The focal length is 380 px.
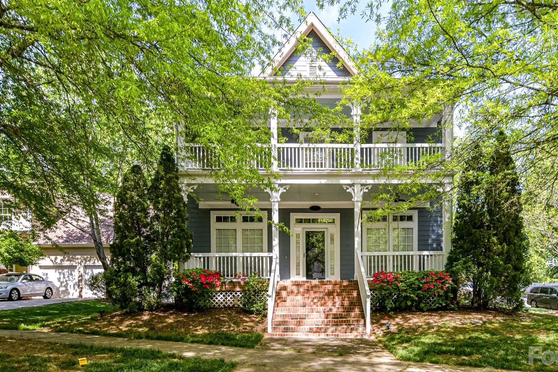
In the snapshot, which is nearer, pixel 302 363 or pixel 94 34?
pixel 94 34

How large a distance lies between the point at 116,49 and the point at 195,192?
7.92 m

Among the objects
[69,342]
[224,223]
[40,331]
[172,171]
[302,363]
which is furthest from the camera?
[224,223]

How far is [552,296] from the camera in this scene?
17.9m

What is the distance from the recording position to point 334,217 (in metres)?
13.7

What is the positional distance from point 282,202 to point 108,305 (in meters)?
7.63

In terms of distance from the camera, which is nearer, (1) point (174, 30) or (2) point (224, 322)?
(1) point (174, 30)

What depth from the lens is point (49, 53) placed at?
21.2 ft

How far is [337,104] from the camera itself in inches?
371

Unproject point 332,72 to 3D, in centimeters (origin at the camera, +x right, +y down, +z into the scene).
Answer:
(197, -414, 1364)

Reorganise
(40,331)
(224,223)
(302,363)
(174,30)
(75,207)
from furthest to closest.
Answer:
1. (75,207)
2. (224,223)
3. (40,331)
4. (302,363)
5. (174,30)

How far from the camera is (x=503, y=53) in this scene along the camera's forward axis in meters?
5.61

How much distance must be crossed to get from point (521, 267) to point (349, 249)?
17.7 ft

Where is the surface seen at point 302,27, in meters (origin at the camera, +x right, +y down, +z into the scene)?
(0.87, -5.77, 13.74)

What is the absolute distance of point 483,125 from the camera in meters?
6.60

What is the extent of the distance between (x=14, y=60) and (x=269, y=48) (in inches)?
196

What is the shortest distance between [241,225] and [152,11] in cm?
926

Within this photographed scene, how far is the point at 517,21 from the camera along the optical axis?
6976 millimetres

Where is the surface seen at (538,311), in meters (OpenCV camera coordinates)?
(9.88, 4.76, 13.89)

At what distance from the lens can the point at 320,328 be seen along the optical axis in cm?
916

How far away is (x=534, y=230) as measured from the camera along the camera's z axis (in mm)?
16834

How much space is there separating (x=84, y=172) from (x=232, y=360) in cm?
551
